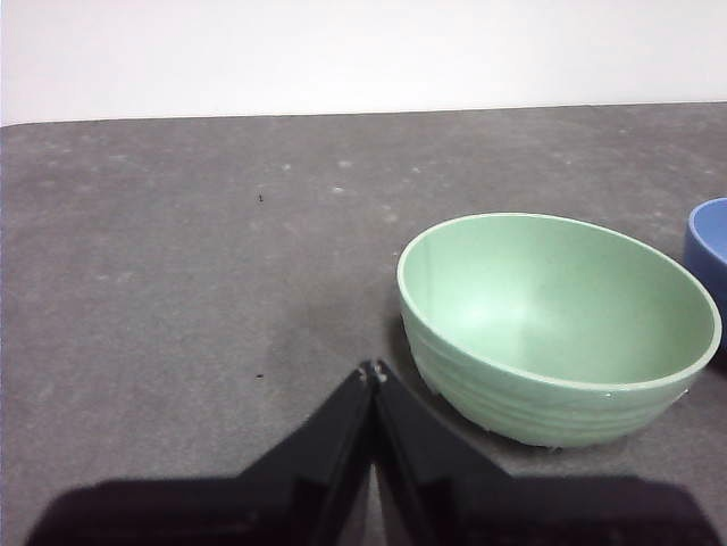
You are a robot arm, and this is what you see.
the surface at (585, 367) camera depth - 29cm
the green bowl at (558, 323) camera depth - 32cm
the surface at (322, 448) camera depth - 9cm
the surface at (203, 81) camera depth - 70cm
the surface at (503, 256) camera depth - 32cm
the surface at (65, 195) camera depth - 50cm
